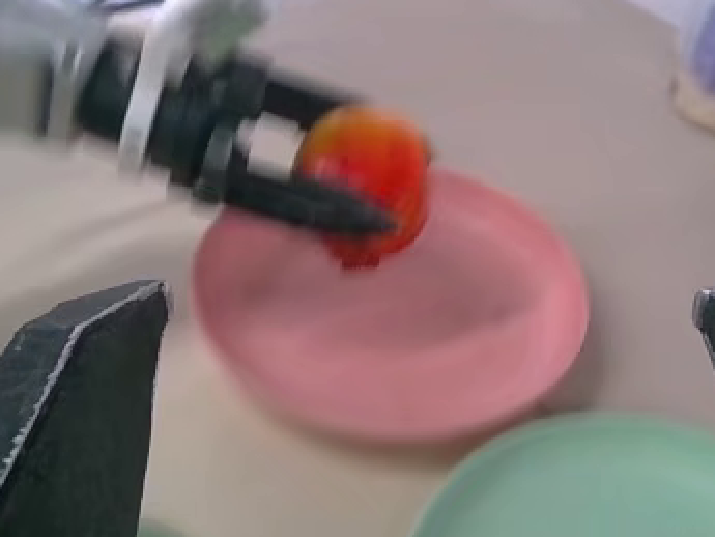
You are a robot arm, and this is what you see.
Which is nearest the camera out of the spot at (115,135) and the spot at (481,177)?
The spot at (115,135).
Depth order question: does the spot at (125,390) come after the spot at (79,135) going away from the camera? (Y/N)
N
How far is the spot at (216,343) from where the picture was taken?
Around 14 in.
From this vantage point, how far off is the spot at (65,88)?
13 in, roughly.
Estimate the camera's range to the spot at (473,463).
I'd say 13 in.
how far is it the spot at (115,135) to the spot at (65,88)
Somewhere around 1 in.
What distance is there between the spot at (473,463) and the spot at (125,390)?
It comes to 10 in.
